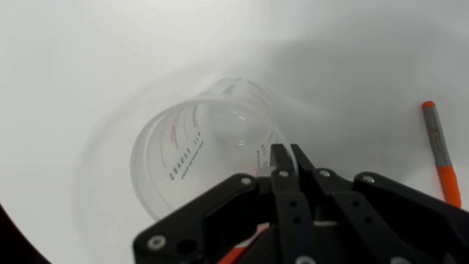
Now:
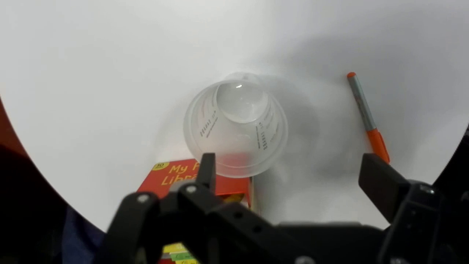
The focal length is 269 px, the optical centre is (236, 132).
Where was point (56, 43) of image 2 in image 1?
[58, 72]
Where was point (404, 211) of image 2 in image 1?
on the gripper
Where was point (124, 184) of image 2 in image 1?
hidden
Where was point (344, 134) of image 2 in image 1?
[412, 173]
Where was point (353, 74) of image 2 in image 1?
[431, 104]
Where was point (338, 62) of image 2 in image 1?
[412, 92]
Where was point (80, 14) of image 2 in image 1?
[93, 34]
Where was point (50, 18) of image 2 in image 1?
[51, 40]
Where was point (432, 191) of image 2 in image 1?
on the gripper
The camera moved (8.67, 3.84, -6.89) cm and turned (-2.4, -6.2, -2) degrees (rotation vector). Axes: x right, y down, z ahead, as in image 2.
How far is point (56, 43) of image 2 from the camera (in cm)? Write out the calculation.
In image 1: (58, 72)
Lens distortion: small
Corrected for the turn = (58, 72) rotated by (2.4, 6.2, 2) degrees = (98, 59)
Shift in x = 98 − 56 = 42 px
Pixels from centre = 98 − 236 = -138 px
Depth = (focal length × move right − pixels from centre × move ahead) / shift = (269 × 8.67 − (-138) × (-6.89)) / 42 = (2332.23 − 950.82) / 42 = 1381.41 / 42 = 32.9 cm
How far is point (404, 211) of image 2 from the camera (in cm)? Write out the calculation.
In image 1: it moves with the camera, so can't triangulate
Depth ≈ 9.3 cm
